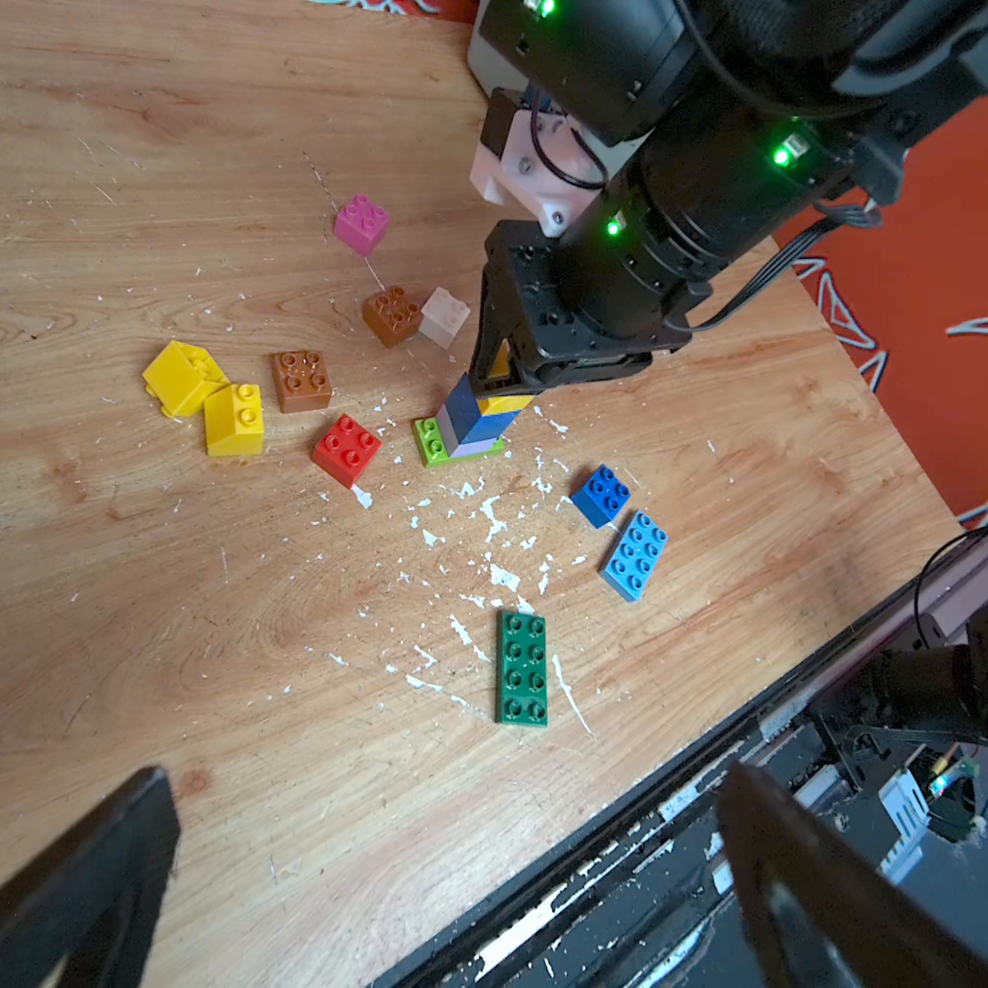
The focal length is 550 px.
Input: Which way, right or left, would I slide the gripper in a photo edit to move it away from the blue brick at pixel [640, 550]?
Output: Left.
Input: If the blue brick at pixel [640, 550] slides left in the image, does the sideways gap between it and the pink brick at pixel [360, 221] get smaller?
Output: Yes.
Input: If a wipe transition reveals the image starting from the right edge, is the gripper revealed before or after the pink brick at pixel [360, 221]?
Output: Before.
